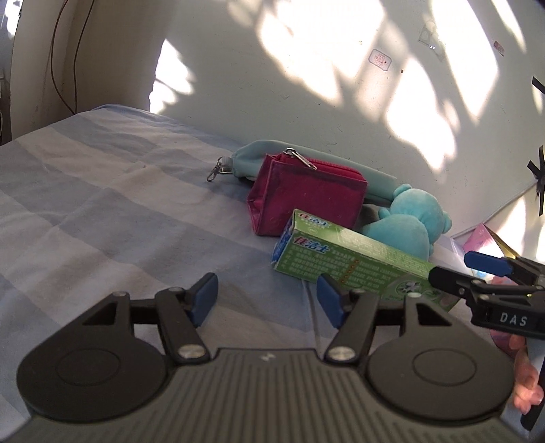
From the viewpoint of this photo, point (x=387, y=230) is 240 mm away.
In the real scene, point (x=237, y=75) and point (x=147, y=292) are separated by 333 mm, point to point.
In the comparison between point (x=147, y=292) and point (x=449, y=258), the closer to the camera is point (x=147, y=292).
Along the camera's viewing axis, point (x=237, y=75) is 342 mm out.
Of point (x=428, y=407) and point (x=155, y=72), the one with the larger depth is point (x=155, y=72).
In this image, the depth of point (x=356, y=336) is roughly 67 mm.
